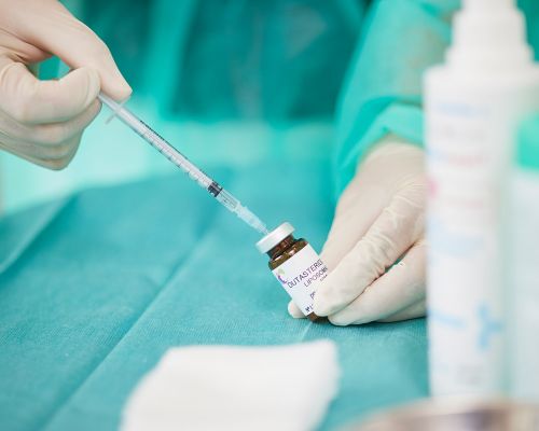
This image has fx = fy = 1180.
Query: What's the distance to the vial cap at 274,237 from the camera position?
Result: Approx. 59.0 cm
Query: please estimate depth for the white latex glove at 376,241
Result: Approx. 61.2 cm
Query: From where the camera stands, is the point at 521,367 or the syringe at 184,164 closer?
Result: The point at 521,367
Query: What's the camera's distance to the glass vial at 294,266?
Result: Approx. 59.3 cm
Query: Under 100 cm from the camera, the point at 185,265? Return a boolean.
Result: True
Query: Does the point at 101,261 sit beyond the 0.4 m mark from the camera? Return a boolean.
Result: True
